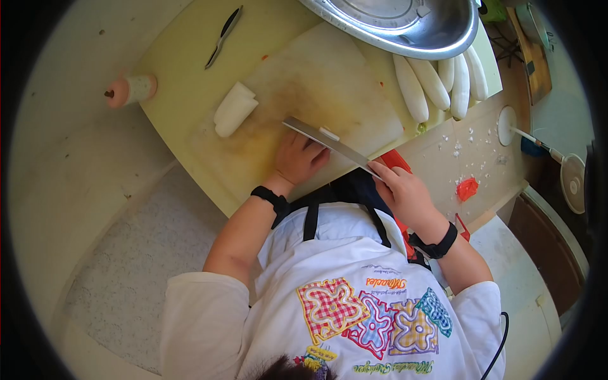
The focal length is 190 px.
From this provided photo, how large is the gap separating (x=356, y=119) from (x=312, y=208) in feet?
0.709

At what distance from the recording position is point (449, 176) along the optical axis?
4.455 feet

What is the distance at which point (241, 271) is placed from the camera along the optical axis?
28.2 cm

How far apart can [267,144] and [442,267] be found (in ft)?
1.421

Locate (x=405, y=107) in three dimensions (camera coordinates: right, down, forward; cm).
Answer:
(23.2, -18.7, 36.7)

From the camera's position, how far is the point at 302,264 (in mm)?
267

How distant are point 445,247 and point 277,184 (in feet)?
1.139

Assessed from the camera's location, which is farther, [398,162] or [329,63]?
[398,162]

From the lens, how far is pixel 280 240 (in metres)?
0.416

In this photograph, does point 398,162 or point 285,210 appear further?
point 398,162

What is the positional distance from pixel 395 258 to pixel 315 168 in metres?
0.234

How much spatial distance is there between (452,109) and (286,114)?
41.6 cm

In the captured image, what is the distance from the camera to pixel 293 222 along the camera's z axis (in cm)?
42.3

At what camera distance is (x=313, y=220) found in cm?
37.9

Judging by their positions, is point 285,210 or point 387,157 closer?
point 285,210

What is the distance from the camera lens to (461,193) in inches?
55.41

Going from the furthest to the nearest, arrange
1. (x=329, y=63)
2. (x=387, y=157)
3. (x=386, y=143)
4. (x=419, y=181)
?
1. (x=387, y=157)
2. (x=386, y=143)
3. (x=329, y=63)
4. (x=419, y=181)

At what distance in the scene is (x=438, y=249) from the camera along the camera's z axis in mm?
266

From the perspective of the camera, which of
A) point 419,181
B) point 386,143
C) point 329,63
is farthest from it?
point 386,143

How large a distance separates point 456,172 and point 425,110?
58.83 inches

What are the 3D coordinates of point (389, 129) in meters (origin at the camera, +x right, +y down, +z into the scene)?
(0.198, -0.138, 0.398)

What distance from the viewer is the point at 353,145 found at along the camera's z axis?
16.63 inches

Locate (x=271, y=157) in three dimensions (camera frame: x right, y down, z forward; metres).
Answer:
(-0.072, -0.073, 0.427)
